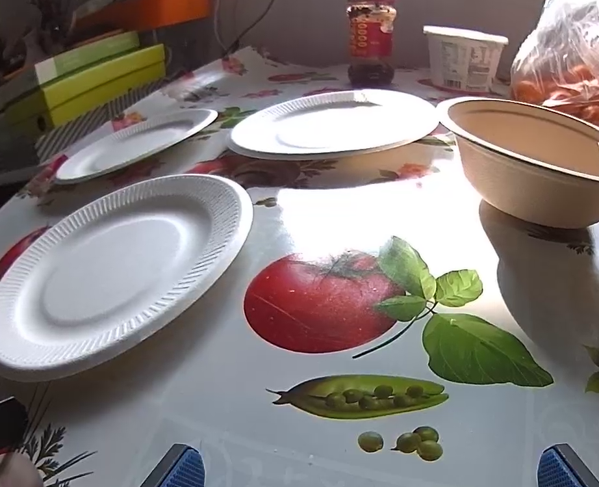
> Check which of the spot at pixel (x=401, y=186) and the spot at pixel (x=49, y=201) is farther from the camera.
It would be the spot at pixel (x=49, y=201).
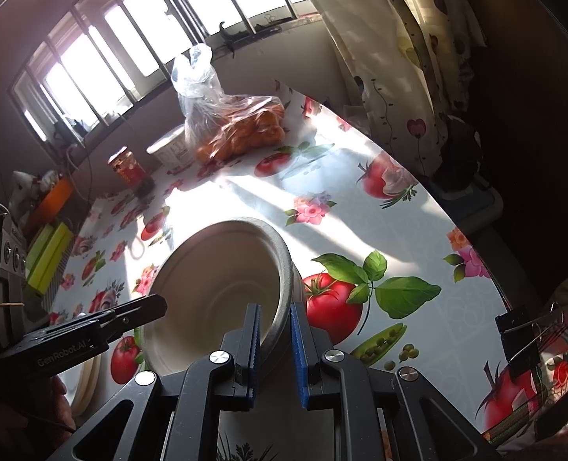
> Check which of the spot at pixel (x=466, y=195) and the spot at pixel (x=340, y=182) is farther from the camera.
It would be the spot at pixel (x=466, y=195).
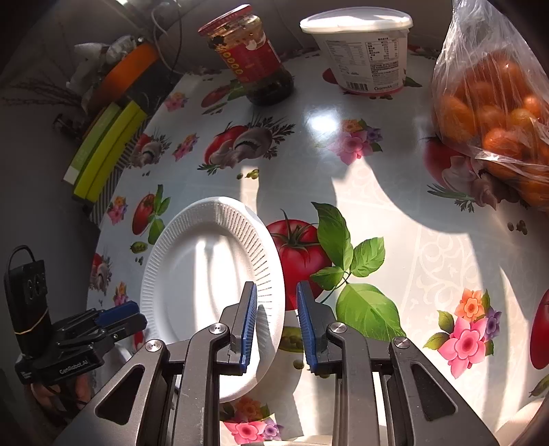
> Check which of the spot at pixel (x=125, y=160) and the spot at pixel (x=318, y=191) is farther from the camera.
It would be the spot at pixel (x=125, y=160).
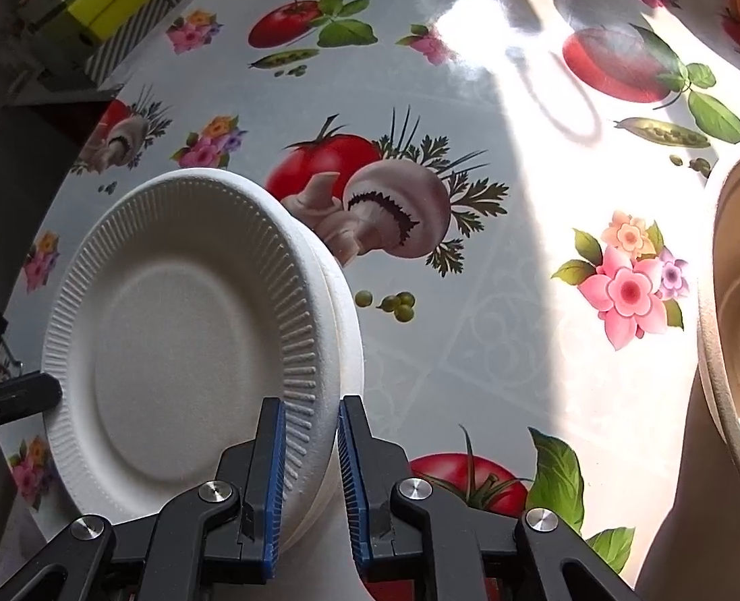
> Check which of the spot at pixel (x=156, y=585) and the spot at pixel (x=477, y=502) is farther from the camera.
It would be the spot at pixel (x=477, y=502).
